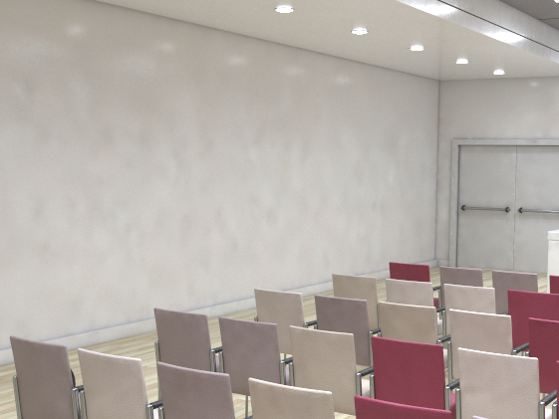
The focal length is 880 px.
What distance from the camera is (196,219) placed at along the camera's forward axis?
1055cm

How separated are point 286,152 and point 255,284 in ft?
6.16

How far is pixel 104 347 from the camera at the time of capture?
896 centimetres

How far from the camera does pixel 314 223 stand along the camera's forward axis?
1286 cm

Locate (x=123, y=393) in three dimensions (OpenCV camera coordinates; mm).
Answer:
(-804, 949, 4576)

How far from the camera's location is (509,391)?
4.73 metres

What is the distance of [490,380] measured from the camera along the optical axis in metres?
4.78

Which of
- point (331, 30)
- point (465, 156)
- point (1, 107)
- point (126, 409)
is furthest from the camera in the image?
point (465, 156)

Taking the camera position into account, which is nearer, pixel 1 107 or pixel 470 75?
pixel 1 107

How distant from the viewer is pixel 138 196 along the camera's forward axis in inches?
381

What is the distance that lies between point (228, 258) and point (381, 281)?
4.06m

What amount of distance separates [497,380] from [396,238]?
1051 centimetres

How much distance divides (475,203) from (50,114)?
9732mm

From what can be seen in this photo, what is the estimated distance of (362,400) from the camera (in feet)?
12.5

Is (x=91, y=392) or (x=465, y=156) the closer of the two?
(x=91, y=392)

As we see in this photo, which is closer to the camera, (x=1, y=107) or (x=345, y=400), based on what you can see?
(x=345, y=400)

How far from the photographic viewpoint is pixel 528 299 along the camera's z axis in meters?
7.12

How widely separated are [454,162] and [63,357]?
12486 mm

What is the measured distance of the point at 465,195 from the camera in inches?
646

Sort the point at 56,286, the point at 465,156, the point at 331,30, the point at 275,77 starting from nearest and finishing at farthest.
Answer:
the point at 56,286
the point at 331,30
the point at 275,77
the point at 465,156

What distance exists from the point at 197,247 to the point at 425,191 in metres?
6.76

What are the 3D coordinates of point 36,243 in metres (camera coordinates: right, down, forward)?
(-2.32, 0.32, 8.49)

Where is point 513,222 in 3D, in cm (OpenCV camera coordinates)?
(424, 23, 1591)
